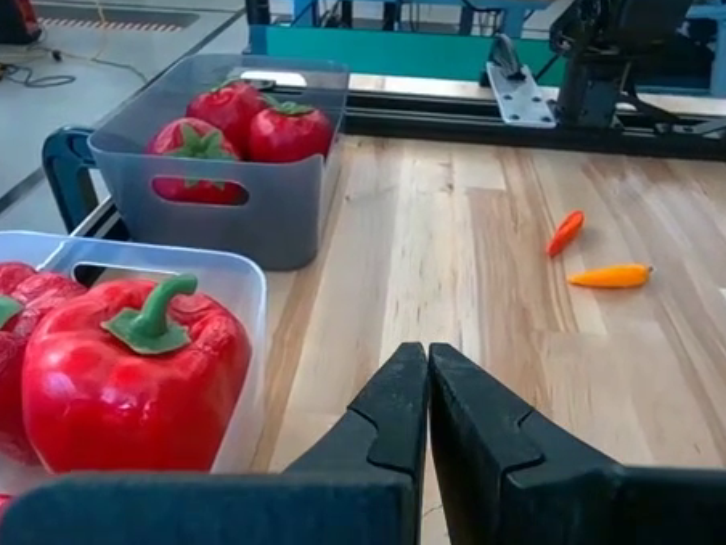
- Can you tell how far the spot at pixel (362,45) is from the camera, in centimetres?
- Depth: 137.1 cm.
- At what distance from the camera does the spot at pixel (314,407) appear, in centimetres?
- It's about 26.0 cm away.
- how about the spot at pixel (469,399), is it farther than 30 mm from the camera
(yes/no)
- Yes.
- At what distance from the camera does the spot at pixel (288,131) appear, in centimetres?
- The depth is 37.7 cm.
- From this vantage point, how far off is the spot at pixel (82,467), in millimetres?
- Its depth is about 166 mm.
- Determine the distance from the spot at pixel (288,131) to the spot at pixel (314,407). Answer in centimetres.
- Roughly 20.7 cm.
